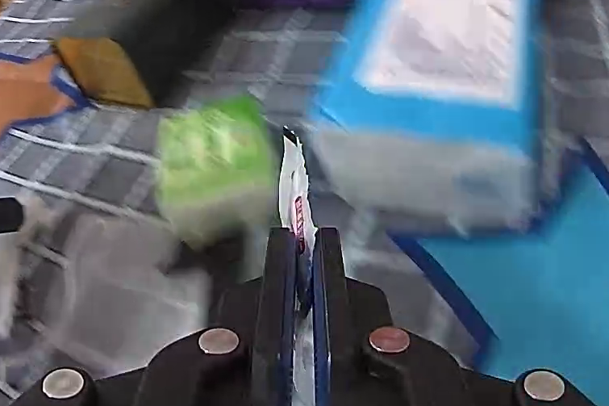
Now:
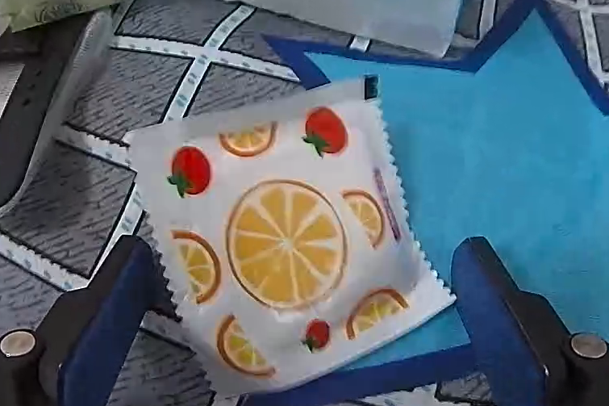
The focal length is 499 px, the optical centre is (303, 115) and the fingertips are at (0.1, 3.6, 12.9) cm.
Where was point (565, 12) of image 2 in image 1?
out of view
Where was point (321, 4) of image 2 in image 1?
[424, 200]
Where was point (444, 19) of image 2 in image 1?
[516, 199]
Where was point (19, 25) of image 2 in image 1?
[196, 243]
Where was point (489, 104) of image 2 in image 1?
[557, 260]
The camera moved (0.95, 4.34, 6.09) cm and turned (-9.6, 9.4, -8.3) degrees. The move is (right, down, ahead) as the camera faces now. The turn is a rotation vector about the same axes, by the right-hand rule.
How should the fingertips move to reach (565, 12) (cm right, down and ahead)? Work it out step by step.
In image 1: out of view, so can't triangulate
Depth by eye ≈ 17.2 cm
Right of the camera ≈ 10.2 cm
Down from the camera ≈ -4.0 cm
Offset = (right, down, depth) − fingertips = (10.2, -4.0, 17.2) − (0.1, 3.6, 12.9) = (10.1, -7.6, 4.3) cm
If I closed now, would that point be between the fingertips? no
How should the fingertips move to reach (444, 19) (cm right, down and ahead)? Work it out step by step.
In image 1: (516, 199)
Lens distortion: too large to triangulate
Depth by eye ≈ 14.5 cm
Right of the camera ≈ 4.3 cm
Down from the camera ≈ -2.9 cm
Offset = (right, down, depth) − fingertips = (4.3, -2.9, 14.5) − (0.1, 3.6, 12.9) = (4.2, -6.5, 1.6) cm
If I closed now, would that point be between the fingertips? no
